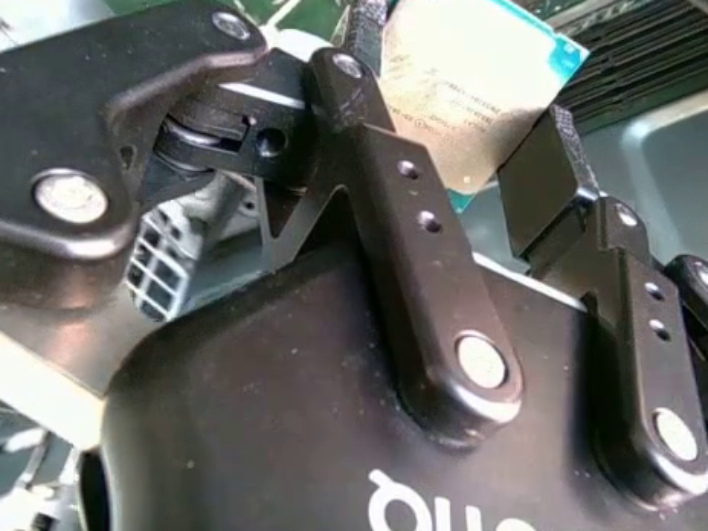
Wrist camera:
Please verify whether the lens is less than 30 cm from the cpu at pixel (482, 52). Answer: Yes
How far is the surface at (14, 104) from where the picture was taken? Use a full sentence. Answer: The depth of the surface at (14, 104) is 6.5 cm.
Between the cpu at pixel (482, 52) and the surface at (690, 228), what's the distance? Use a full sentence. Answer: The vector from the cpu at pixel (482, 52) to the surface at (690, 228) has a length of 12.8 cm.
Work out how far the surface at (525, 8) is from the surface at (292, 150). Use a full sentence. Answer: The Euclidean distance from the surface at (525, 8) to the surface at (292, 150) measures 15.9 cm.
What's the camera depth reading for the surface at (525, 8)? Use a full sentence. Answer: The distance from the camera to the surface at (525, 8) is 22.2 cm.
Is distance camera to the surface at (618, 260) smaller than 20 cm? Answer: Yes
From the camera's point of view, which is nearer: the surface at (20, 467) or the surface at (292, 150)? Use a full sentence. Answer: Comparing how far the surface at (20, 467) and the surface at (292, 150) are from the camera, the nearer is the surface at (292, 150).
